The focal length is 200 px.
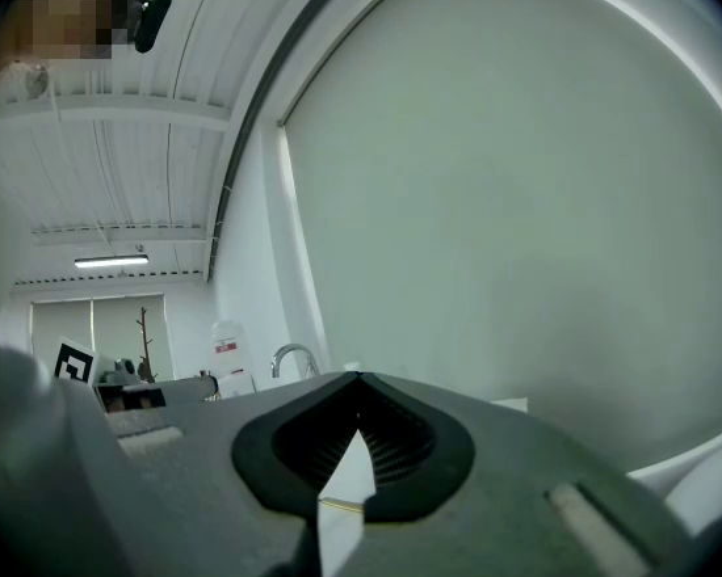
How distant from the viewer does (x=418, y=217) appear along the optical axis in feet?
1.685

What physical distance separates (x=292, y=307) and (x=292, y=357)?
0.218 meters

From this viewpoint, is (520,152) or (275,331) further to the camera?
(275,331)

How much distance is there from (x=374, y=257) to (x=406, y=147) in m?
0.362

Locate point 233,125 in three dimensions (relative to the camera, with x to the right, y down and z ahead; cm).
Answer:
(-100.7, -125.8, 110.1)

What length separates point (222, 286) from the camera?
87.95 inches

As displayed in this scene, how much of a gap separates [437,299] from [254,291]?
1.098 metres

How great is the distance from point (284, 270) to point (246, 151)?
1275 millimetres

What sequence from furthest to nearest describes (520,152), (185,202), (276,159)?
(185,202) → (276,159) → (520,152)

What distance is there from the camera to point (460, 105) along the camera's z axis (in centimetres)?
37.6

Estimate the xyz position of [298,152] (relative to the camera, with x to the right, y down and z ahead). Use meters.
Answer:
(-0.363, -0.778, 0.971)

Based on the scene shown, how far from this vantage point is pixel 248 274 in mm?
1232

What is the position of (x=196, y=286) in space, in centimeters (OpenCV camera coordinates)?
(-344.9, -0.7, 346.8)

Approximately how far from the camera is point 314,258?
890mm

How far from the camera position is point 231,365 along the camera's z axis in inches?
58.25

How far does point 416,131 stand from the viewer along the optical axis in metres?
0.479

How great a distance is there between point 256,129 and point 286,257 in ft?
3.684

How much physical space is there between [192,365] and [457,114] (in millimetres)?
4866

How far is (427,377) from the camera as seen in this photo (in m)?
0.527

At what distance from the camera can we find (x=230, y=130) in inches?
44.71

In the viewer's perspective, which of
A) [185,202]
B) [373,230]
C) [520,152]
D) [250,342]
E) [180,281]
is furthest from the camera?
[180,281]

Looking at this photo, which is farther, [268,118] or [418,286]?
[268,118]

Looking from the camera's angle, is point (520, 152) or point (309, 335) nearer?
point (520, 152)
